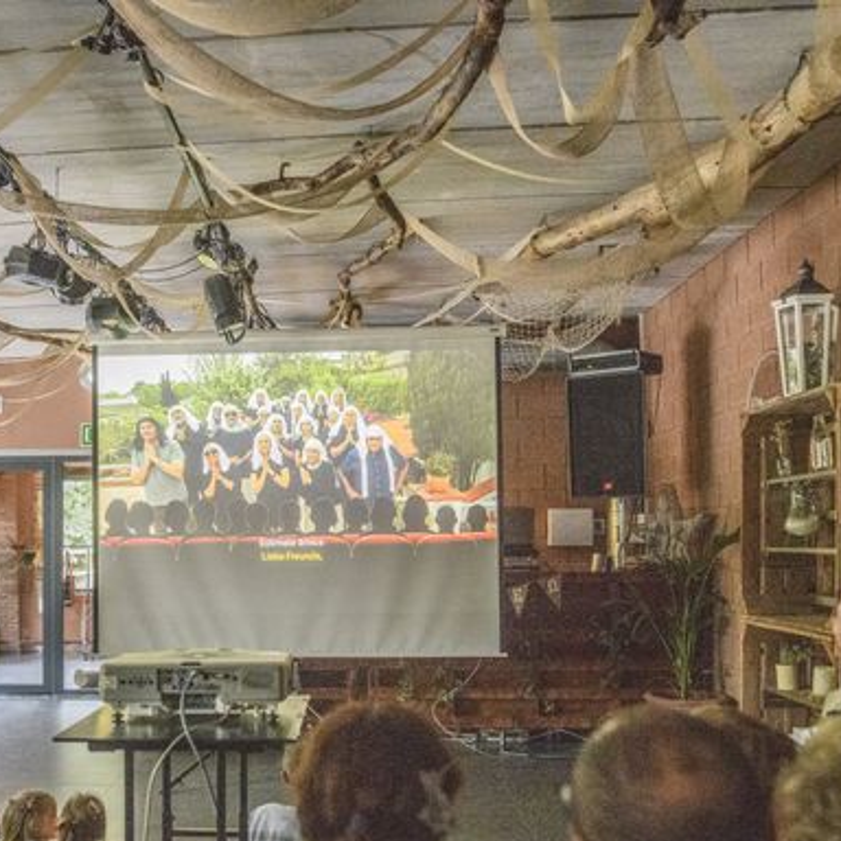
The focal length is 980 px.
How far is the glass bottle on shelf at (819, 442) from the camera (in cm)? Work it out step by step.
Endpoints: (822, 414), (821, 470)
Physical size: about 22.6 cm
Apparent size = sqrt((822 - 821)^2 + (470 - 414)^2) = 56 px
Distance from the camera = focal length * physical size / apparent size = 980 * 22.6 / 56 = 395.5 cm
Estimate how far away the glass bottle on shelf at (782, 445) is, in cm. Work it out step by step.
Endpoints: (779, 420), (782, 478)
Physical size: about 25.6 cm
Apparent size = sqrt((782 - 779)^2 + (478 - 420)^2) = 58 px
Distance from the camera = focal length * physical size / apparent size = 980 * 25.6 / 58 = 432.6 cm
